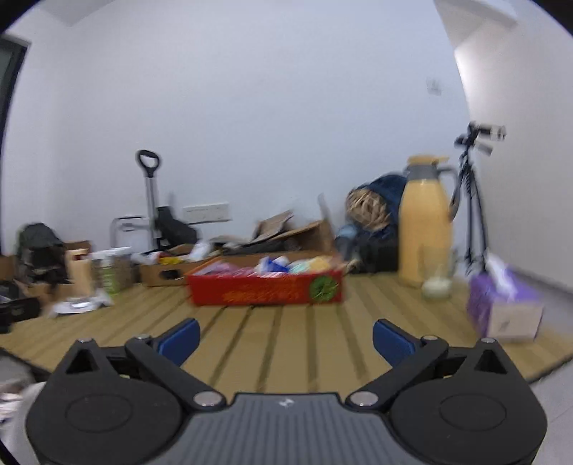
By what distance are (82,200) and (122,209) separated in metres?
0.37

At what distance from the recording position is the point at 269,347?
359mm

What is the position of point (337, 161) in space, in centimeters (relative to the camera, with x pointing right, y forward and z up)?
(23.8, 119.3, 46.1)

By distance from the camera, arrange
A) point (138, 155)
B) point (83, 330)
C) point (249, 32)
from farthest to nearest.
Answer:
1. point (249, 32)
2. point (138, 155)
3. point (83, 330)

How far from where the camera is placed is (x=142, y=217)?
129.0cm

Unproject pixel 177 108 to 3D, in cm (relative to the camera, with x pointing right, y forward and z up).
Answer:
(-59.5, 118.0, 81.3)

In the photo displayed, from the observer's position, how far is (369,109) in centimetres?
113.5

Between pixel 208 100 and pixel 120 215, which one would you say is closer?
pixel 208 100

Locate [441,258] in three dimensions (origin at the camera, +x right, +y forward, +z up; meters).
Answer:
(0.292, 0.445, 0.001)

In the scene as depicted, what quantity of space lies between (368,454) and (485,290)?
0.38 m

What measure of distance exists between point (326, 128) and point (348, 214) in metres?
0.45

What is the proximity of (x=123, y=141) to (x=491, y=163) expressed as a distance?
208.6 centimetres

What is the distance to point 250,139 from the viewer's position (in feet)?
3.93

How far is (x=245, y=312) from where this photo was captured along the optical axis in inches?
19.52

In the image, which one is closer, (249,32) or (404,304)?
(404,304)

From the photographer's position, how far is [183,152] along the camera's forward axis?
4.021 ft

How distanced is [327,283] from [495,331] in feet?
1.02

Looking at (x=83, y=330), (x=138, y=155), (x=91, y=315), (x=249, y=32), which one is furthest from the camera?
(x=249, y=32)

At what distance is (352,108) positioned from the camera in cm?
114.0

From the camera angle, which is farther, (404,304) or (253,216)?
(253,216)

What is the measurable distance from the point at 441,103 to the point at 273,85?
911 mm

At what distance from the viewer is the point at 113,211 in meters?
1.30

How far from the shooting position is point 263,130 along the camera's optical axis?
1.19 meters
